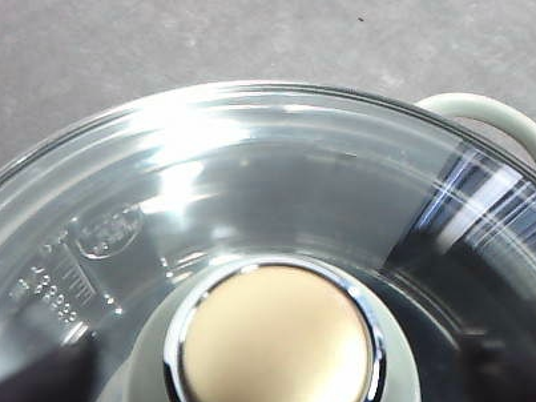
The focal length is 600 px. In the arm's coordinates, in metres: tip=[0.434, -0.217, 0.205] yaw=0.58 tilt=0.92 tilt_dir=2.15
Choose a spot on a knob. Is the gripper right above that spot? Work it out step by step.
Knob: at (275, 372)
Where the gripper would land: (280, 346)
Offset right in the image: about 0.000 m
Offset up in the image: about -0.008 m
Image right, in the arm's axes = (cos(yaw), sin(yaw)) = (cos(0.58), sin(0.58)) = (0.836, 0.548)
Image up, in the arm's axes = (-sin(yaw), cos(yaw)) = (-0.548, 0.836)
Move = offset right * image right + offset up * image up = 0.000 * (0.836, 0.548) + (-0.008) * (-0.548, 0.836) = (0.004, -0.007) m
Target = tip + move = (0.434, -0.217) + (0.004, -0.007) = (0.438, -0.224) m
Length of the move = sqrt(0.004^2 + (-0.007)^2) = 0.008 m
Lined up (within 0.02 m)? 0.008 < 0.02, so yes
